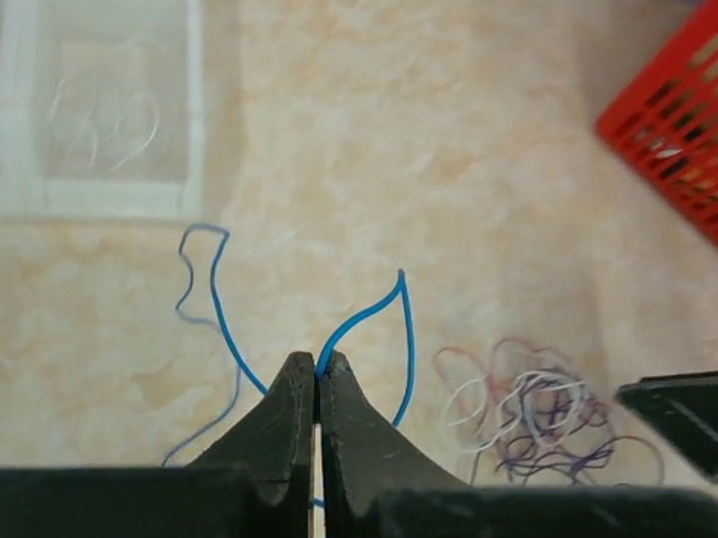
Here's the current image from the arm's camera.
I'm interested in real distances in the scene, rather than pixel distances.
Pixel (662, 419) lies at a distance from pixel (69, 35) of about 519 mm.
Looking at pixel (188, 54) and pixel (711, 182), the camera sits closer to pixel (188, 54).
From the camera's viewpoint, the closer of pixel (52, 464) and pixel (313, 401) is pixel (313, 401).
The distance from the camera to pixel (69, 35) is 466 mm.
In the real scene, pixel (313, 401) and pixel (711, 182) are separated by 555 mm, point to point.
Going straight from pixel (188, 54) to pixel (52, 464) covers 295 mm.
The camera is separated from pixel (188, 252) by 448 mm.
